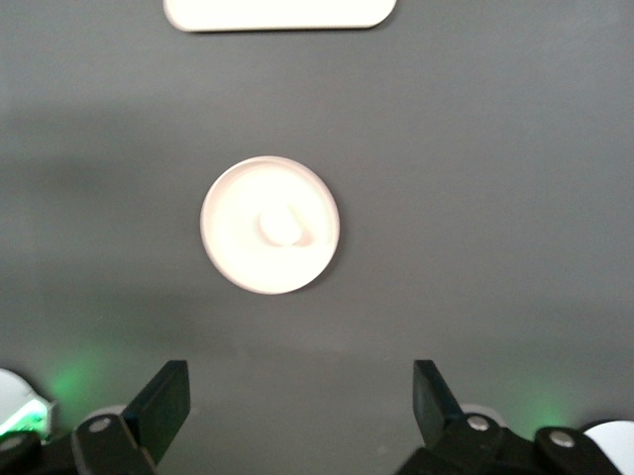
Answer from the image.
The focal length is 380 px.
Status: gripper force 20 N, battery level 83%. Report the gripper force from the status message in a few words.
20 N

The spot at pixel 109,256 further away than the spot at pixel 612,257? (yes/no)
yes

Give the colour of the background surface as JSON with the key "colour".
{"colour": "grey"}

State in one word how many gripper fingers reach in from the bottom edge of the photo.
Two

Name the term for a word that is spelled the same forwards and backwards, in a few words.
A palindrome

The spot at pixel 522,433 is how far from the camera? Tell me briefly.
The spot at pixel 522,433 appears at a camera distance of 60.6 cm.

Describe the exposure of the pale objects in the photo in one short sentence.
The pale objects are overexposed, so much of their surface detail is washed out.

